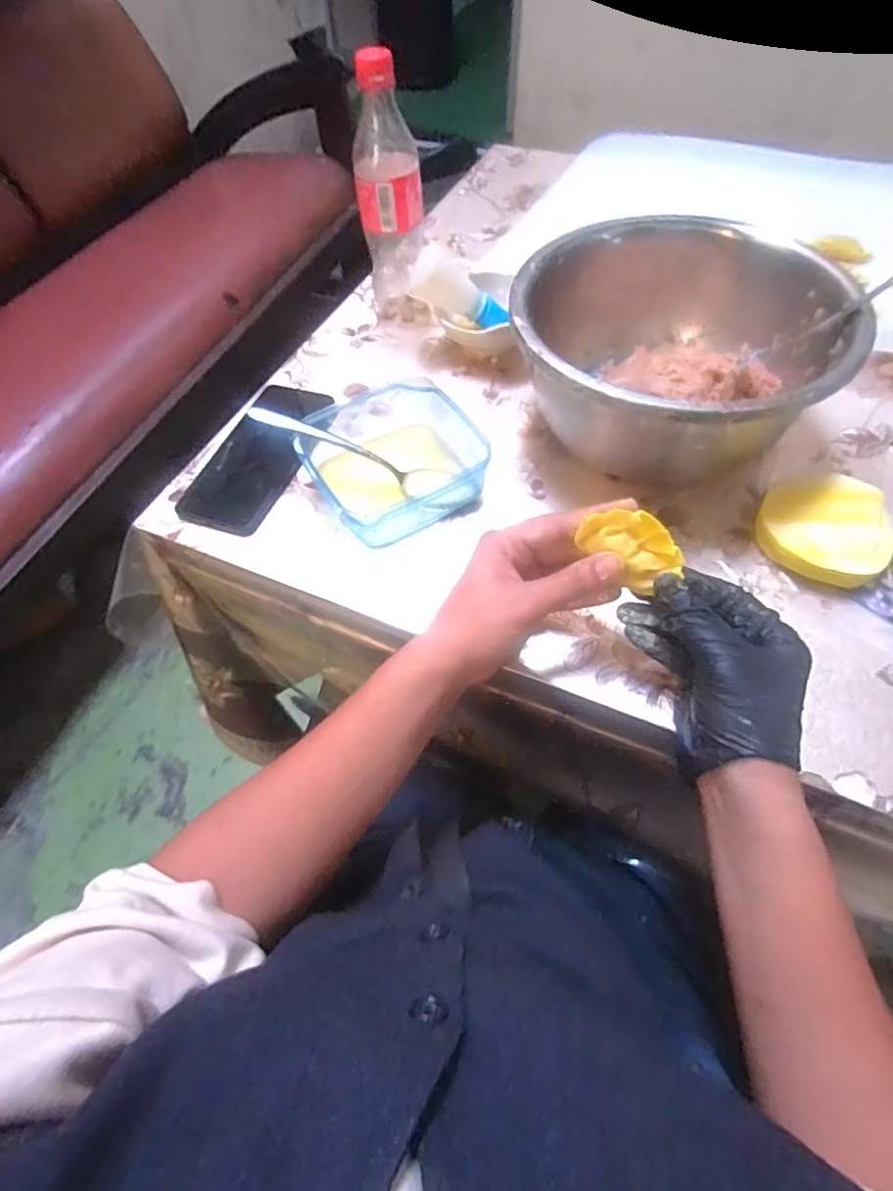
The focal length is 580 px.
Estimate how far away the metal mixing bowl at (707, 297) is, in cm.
46.7
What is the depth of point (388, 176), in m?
0.524
